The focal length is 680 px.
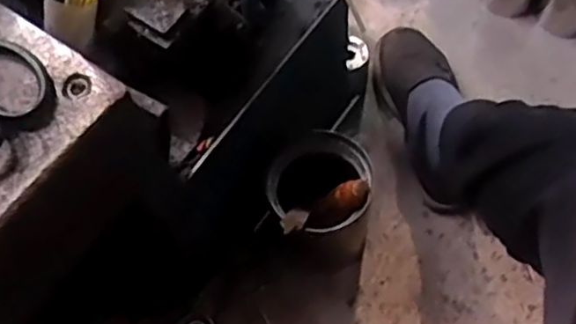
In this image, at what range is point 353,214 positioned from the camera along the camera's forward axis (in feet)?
2.486

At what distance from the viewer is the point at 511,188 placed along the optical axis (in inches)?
22.11

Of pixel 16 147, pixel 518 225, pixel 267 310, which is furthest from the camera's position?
pixel 267 310

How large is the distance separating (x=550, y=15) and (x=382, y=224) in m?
0.420

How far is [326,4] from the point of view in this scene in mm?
738

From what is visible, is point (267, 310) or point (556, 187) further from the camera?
point (267, 310)

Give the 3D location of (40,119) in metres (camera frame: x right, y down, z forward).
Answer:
(-0.165, -0.029, 0.479)

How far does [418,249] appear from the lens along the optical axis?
881mm

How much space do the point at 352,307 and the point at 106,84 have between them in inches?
18.87

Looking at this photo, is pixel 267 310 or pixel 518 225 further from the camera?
pixel 267 310

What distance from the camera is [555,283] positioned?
0.475m

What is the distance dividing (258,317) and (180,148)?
272 mm

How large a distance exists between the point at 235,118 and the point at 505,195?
273 millimetres

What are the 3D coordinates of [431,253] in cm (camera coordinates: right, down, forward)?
(18.7, 11.9, 87.6)

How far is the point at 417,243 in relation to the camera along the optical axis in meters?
0.884

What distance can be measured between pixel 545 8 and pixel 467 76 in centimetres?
15.5

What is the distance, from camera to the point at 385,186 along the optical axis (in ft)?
3.017

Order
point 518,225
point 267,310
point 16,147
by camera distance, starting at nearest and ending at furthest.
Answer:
point 16,147 → point 518,225 → point 267,310

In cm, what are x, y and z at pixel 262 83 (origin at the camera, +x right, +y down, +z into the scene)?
(-2.5, -7.9, 68.8)

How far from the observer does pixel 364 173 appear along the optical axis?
77.3 cm

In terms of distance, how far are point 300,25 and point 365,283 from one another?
34.3 centimetres

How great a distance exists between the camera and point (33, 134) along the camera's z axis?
18.85 inches
